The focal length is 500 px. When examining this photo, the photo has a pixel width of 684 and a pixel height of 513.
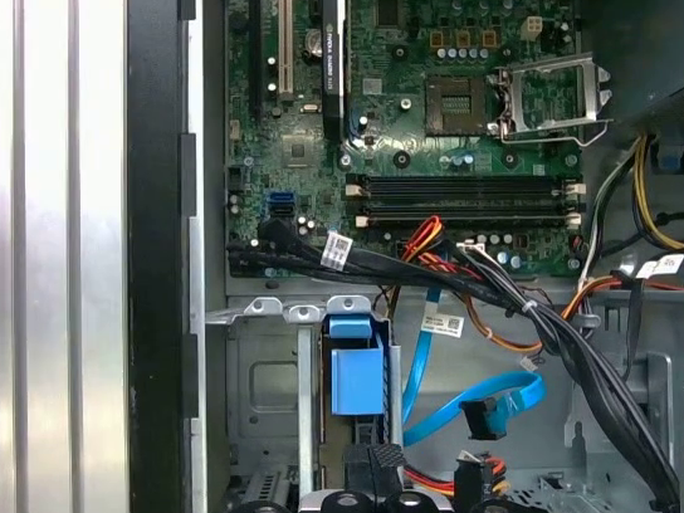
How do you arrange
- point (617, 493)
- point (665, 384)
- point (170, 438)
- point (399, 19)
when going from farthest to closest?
point (399, 19) → point (617, 493) → point (665, 384) → point (170, 438)

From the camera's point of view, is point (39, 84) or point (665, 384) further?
point (39, 84)

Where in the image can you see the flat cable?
[467, 411]

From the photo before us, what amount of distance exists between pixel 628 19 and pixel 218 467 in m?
0.370

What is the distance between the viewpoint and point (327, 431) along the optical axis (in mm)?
203

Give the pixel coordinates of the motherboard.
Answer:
(441, 82)

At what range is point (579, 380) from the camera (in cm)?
26.3

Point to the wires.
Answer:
[425,238]

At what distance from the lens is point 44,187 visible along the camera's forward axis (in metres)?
0.360

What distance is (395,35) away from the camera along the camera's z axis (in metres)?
0.356

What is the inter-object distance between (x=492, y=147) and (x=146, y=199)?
24.9cm

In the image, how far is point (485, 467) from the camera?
18.0cm

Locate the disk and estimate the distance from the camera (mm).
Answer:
(353, 376), 200 mm

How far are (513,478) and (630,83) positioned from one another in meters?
0.273

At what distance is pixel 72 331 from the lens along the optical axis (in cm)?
35.5

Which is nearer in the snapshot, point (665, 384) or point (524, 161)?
point (665, 384)

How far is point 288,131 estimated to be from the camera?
348 millimetres

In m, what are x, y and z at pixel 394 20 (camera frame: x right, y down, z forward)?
(0.037, -0.165, 0.355)

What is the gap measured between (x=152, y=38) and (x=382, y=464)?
172 millimetres

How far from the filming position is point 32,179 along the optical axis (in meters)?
0.360

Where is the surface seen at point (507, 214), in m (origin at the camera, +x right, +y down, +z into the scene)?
(0.111, -0.028, 0.338)
